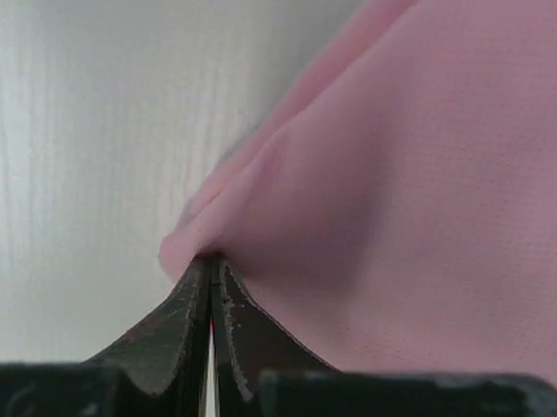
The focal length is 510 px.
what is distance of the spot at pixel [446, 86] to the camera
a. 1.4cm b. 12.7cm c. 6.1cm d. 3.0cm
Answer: b
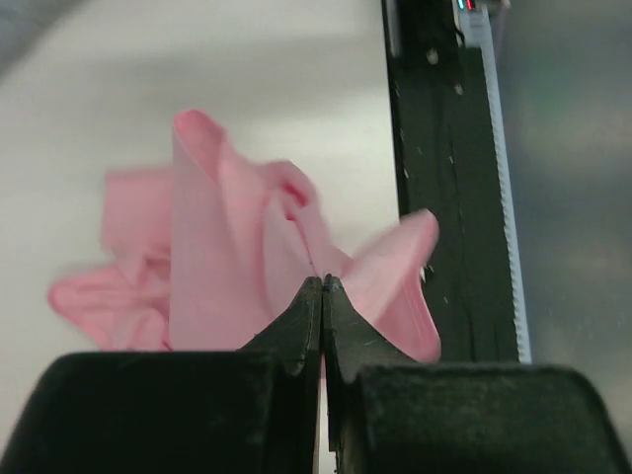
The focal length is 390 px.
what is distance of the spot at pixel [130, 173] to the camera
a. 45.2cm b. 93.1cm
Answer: a
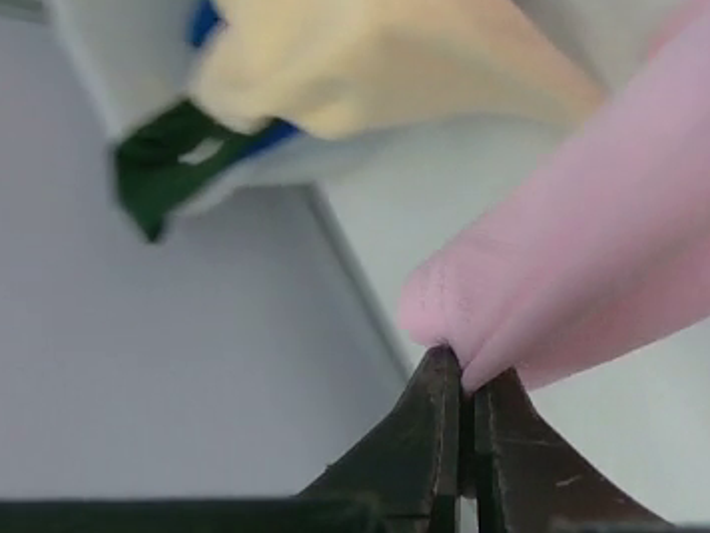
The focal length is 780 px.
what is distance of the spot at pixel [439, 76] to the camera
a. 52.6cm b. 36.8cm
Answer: b
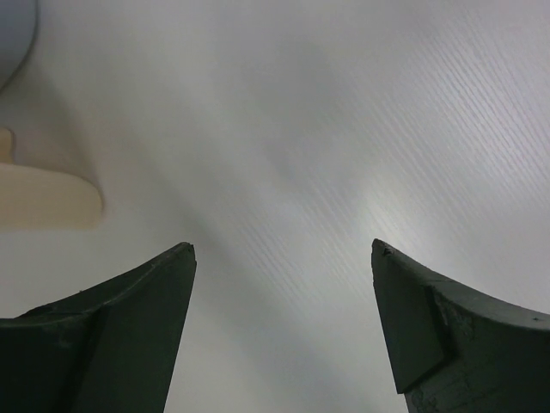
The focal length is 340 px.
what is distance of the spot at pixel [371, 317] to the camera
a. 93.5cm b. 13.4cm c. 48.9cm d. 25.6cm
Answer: d
